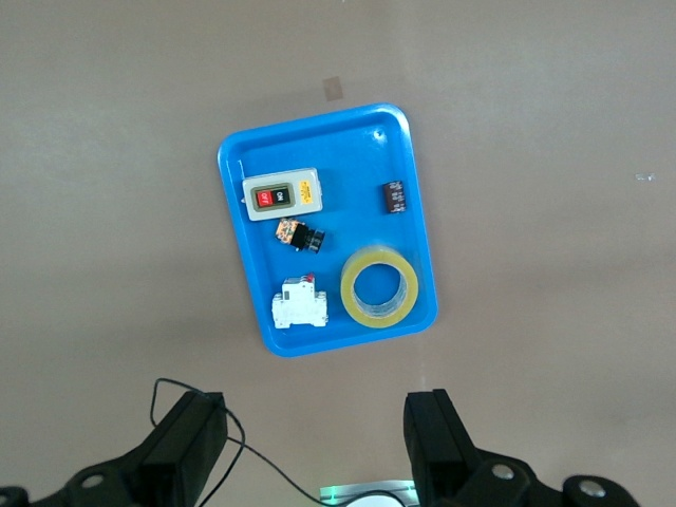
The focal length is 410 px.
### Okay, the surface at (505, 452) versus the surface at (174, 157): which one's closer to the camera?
surface at (174, 157)

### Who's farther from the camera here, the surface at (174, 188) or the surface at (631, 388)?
surface at (631, 388)

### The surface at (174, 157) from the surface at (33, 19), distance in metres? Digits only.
0.242

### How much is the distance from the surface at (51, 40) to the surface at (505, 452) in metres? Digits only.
0.926

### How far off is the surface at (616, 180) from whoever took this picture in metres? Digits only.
0.598

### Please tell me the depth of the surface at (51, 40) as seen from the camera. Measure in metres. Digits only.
0.538

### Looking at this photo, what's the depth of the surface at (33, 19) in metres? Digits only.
0.533

